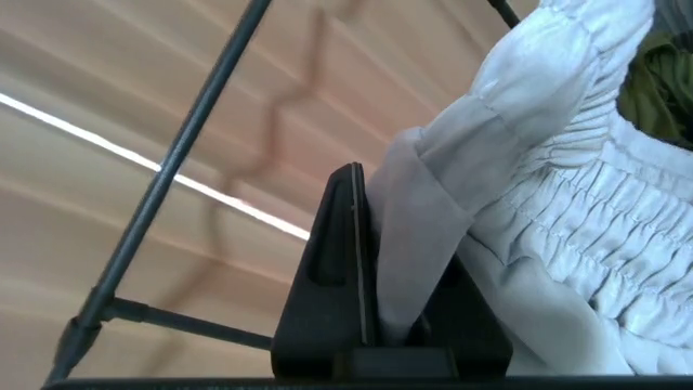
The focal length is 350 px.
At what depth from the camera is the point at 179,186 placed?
594 millimetres

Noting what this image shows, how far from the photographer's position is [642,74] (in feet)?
2.274

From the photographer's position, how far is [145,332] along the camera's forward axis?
627 mm

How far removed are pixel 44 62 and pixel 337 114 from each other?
467mm

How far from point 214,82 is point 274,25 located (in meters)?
0.274

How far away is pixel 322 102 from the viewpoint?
2.345ft

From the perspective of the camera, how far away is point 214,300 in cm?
66.4

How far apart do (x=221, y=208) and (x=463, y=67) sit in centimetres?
67.9

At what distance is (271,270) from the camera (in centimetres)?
76.4

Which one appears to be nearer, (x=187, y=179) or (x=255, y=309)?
(x=187, y=179)

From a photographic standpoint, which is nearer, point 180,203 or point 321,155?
point 180,203

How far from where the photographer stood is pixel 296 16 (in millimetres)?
650

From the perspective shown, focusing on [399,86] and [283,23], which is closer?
[283,23]

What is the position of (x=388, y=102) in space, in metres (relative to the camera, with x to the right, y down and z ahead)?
(0.104, -0.204, 0.797)

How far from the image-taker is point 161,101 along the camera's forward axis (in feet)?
1.866

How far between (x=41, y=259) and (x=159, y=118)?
26.7 cm

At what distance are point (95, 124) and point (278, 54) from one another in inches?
12.52

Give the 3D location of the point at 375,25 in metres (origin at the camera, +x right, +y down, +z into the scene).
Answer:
(0.070, -0.351, 0.742)

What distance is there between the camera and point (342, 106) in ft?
2.450

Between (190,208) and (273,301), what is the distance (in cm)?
27.1

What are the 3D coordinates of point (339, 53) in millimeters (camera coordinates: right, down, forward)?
(-4, -279, 711)
